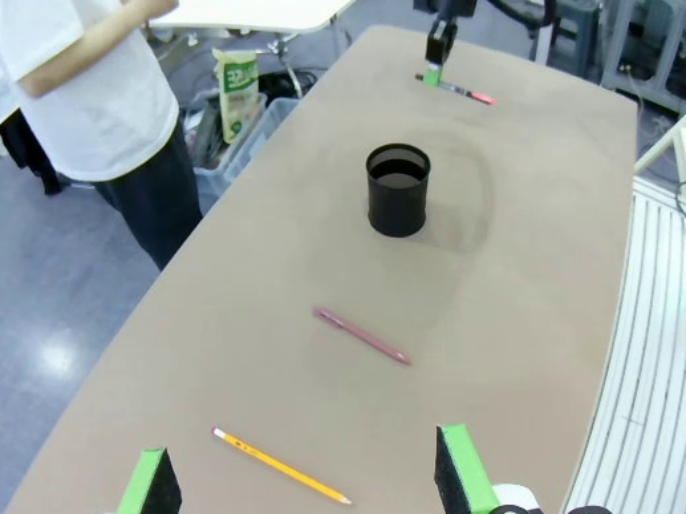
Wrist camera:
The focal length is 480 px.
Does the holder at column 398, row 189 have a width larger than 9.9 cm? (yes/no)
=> No
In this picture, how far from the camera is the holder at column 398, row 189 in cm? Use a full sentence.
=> From the lens, the holder at column 398, row 189 is about 57.0 cm away.
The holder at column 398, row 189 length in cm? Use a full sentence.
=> The longest visible dimension of the holder at column 398, row 189 is 12.7 cm.
